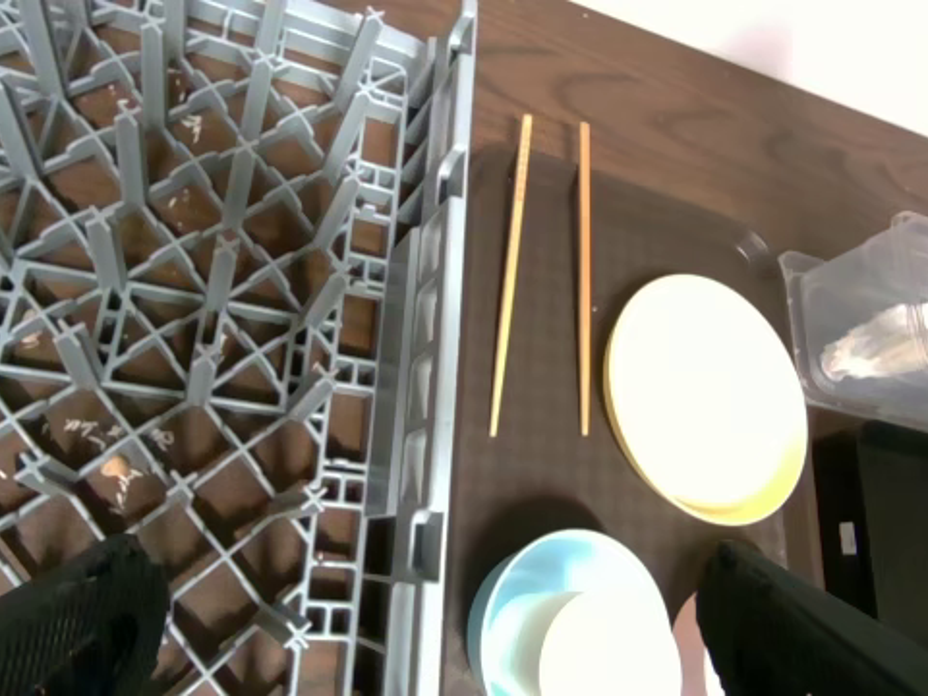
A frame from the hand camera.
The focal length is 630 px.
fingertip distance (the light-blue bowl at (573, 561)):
291 mm.
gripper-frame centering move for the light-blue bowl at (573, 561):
Right 84 mm, then down 195 mm.
